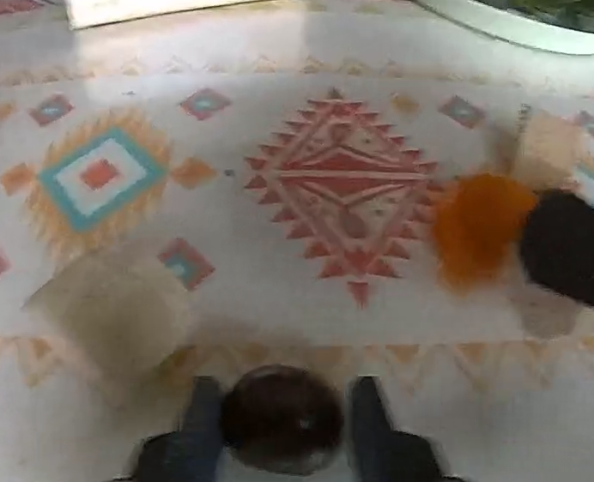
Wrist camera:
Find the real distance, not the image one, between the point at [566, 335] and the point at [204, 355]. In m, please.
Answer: 0.112 m
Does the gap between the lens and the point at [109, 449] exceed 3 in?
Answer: yes
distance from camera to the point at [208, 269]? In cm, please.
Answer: 16.3 cm
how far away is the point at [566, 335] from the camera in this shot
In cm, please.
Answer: 15.1 cm
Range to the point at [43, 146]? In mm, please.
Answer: 200 mm
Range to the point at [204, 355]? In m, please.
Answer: 0.144 m
